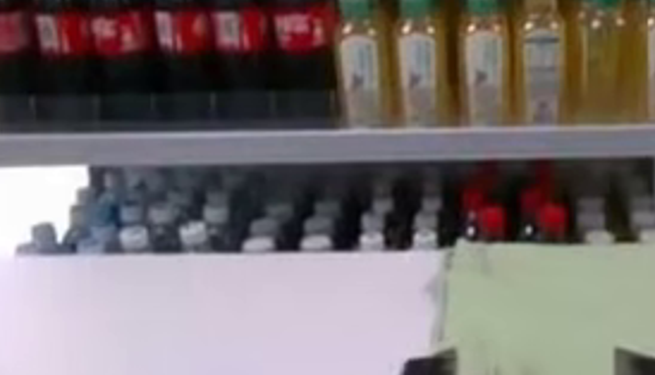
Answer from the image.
Depth of the spot at (474, 46) from the viewer? Tell me briefly.
That's 90.4 centimeters.
Please determine whether the spot at (283, 259) is closer to the camera than the spot at (187, 103). Answer yes or no.
yes
From this vantage point, how far off is the spot at (87, 75)? Tell me briefly.
That's 101.3 centimeters.
What's the depth to the spot at (601, 75)? Tell me briefly.
That's 89.6 centimeters.
